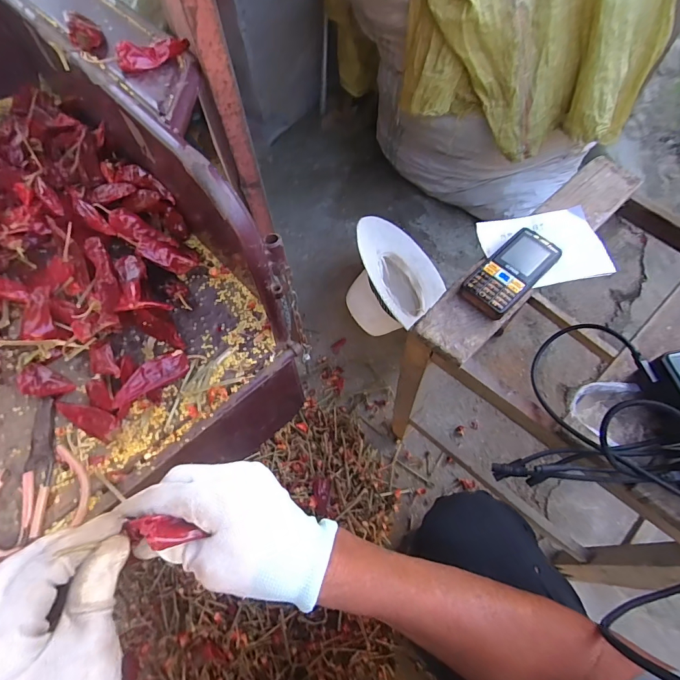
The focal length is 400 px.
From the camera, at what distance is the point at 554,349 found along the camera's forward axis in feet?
2.854

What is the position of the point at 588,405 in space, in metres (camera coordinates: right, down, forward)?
(0.249, 0.066, 0.397)

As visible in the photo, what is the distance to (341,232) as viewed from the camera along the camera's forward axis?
1071 millimetres

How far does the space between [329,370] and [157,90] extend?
0.617m

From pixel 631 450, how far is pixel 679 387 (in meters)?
0.070

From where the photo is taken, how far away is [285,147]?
124.7 centimetres

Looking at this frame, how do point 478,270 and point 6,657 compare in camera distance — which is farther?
point 478,270

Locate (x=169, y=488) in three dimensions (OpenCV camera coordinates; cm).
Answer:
(-11.1, 9.7, 25.8)

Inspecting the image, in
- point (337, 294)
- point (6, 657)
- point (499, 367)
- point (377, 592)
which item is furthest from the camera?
point (337, 294)

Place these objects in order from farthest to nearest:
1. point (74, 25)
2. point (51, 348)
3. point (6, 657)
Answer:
1. point (51, 348)
2. point (74, 25)
3. point (6, 657)

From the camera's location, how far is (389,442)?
0.813m

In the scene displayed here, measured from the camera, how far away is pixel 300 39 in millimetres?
1122

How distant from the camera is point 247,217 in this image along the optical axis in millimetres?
340

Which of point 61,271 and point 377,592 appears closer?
point 377,592

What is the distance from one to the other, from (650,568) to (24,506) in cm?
68.6

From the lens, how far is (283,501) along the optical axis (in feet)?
0.977

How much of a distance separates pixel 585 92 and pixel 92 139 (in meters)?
0.827

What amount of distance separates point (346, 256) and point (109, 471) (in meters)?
0.746

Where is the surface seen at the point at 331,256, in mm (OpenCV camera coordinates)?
(-21, -216, 1028)

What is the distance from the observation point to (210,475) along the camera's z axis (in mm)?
280

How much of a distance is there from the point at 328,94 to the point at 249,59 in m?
0.313

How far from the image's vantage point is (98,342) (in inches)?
18.72

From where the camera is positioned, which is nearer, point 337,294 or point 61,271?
point 61,271
